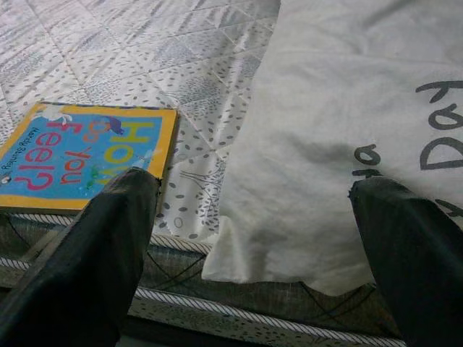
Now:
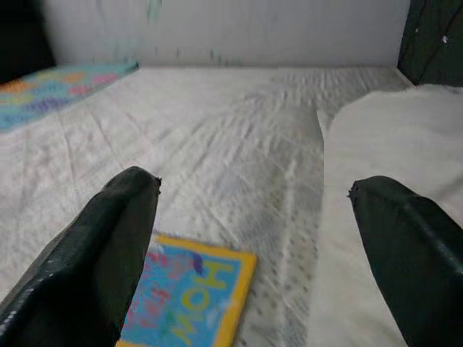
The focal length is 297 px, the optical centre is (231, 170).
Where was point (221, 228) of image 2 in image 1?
[159, 92]
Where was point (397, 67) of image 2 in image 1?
out of view
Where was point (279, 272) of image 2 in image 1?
[215, 130]
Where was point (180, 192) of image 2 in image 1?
[117, 58]
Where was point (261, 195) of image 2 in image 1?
[206, 63]
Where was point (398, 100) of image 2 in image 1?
out of view
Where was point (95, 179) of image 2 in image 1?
[16, 42]
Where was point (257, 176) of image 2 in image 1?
[205, 46]
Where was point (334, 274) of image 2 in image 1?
[257, 107]
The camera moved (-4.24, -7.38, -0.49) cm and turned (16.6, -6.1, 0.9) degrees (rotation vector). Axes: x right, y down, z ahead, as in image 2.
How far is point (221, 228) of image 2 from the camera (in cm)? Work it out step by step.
In image 1: (159, 92)
Lens distortion: small
Without the rotation = (159, 92) rotated by (-16.6, 6.1, -0.9) degrees = (193, 181)
Parallax in y = 181 − 228 = -47 px
Pixels from centre = 181 − 170 = 11 px
Depth = (focal length × move down − pixels from centre × move ahead) / parallax = (297 × (-7.38) − 11 × (-0.49)) / (-47) = (-2191.86 − (-5.39)) / (-47) = -2186.47 / (-47) = 46.5 cm
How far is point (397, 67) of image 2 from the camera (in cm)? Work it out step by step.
In image 1: out of view, so can't triangulate
Depth ≈ 119.9 cm
